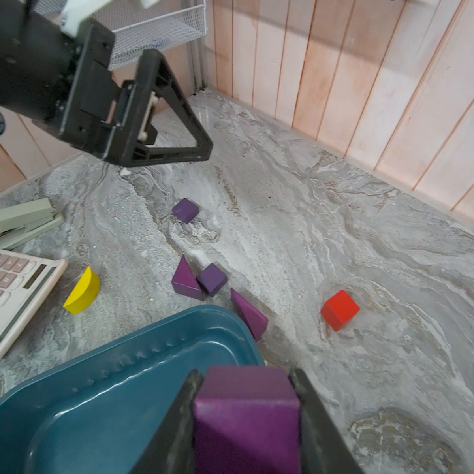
Query: Tell me if the red cube at (x=341, y=308) would slide into a 0.03 meters opening without touching the sides.
(a) Yes (b) No
Result: (b) No
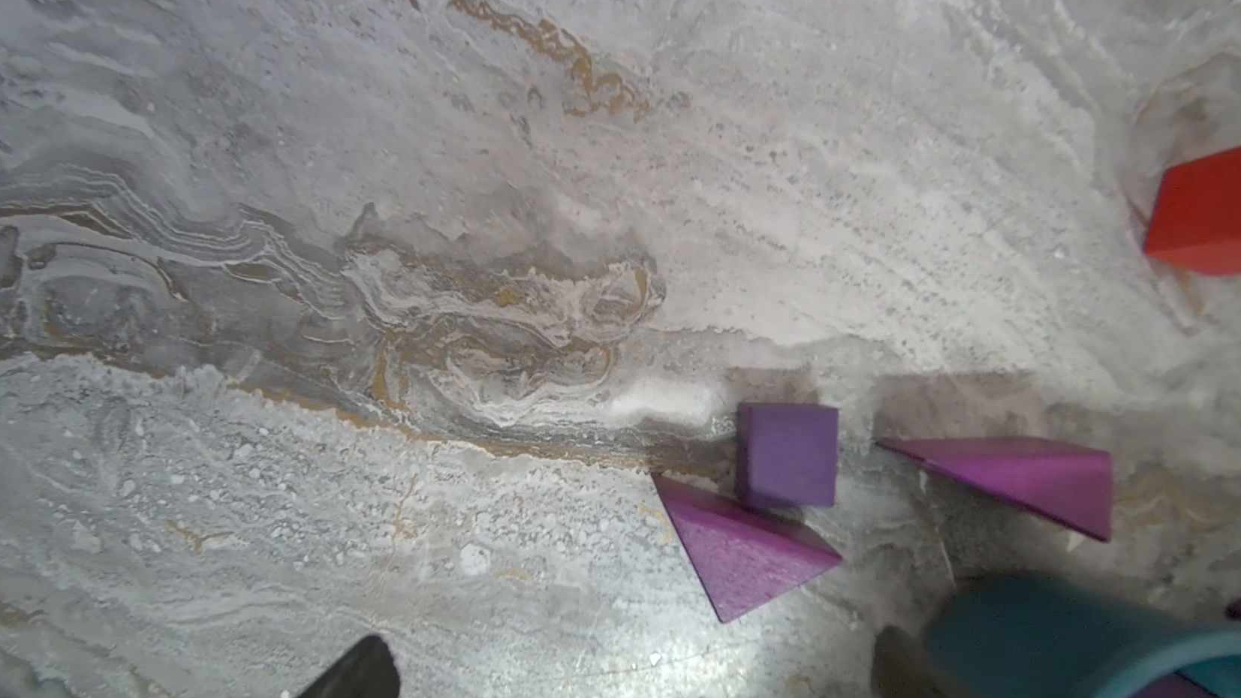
Query: Tell me if the purple cube at (x=787, y=440) would slide into a 0.068 meters opening without touching the sides.
(a) Yes (b) No
Result: (a) Yes
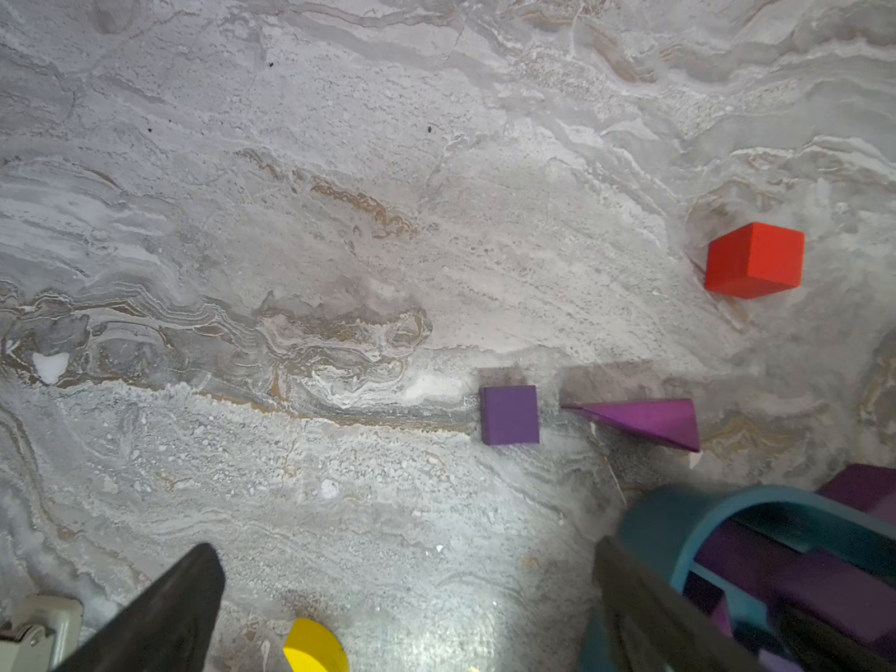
Query: Tell me if the small purple cube at (x=507, y=404) would slide into a 0.013 meters opening without touching the sides.
(a) Yes (b) No
Result: (b) No
